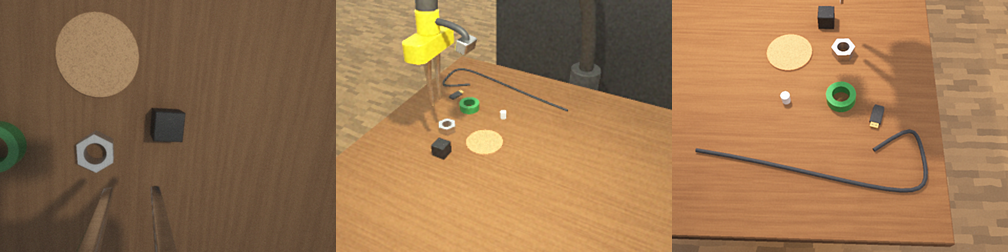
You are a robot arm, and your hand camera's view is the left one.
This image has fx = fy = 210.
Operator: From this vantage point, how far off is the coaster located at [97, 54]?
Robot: 22.4 cm.
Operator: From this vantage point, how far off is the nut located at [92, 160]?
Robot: 23.9 cm.
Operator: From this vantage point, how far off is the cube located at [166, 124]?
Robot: 22.7 cm.
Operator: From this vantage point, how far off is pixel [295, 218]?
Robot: 33.0 cm.
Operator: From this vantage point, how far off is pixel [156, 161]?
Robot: 26.8 cm.
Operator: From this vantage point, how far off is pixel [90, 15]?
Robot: 21.5 cm.
